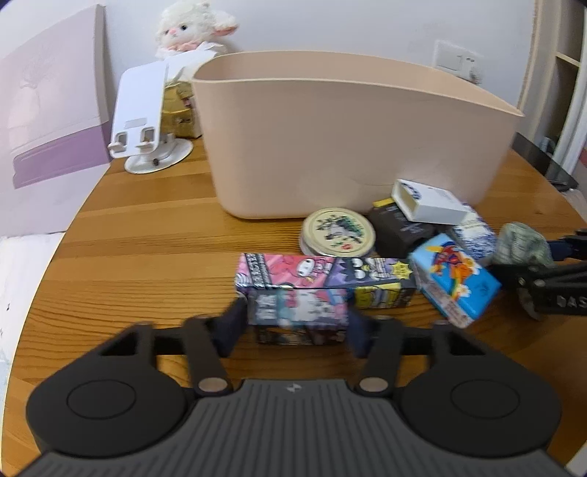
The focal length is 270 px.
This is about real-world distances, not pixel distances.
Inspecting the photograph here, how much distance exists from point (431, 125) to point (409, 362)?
153 mm

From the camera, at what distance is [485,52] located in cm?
48.9

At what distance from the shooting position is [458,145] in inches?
6.83

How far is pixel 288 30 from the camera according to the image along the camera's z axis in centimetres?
46.1

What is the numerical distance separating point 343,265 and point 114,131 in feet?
0.961

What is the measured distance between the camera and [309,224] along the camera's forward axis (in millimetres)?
195

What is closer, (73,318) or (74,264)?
(73,318)

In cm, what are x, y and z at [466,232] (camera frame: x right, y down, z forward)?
(14.0, -0.7, 19.4)

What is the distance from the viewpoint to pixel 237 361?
0.144 m

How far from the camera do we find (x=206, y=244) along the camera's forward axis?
0.685 feet

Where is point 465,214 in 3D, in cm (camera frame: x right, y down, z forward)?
(13.6, -2.1, 19.0)

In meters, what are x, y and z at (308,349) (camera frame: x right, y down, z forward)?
(0.008, 0.063, 0.151)

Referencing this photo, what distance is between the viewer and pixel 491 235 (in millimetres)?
193

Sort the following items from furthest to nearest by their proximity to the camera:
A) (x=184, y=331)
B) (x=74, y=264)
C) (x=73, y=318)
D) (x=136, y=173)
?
(x=136, y=173) → (x=74, y=264) → (x=73, y=318) → (x=184, y=331)

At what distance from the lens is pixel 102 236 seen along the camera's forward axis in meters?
0.213

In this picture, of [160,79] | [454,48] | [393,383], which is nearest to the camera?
[393,383]

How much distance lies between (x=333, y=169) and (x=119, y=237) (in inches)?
7.66

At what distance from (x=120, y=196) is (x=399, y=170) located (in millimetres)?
281

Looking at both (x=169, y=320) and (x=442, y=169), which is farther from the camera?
(x=442, y=169)

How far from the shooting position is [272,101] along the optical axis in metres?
0.143

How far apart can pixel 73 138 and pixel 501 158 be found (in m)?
0.751

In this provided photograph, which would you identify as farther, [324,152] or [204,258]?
[204,258]

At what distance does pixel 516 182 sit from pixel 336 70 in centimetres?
31.8
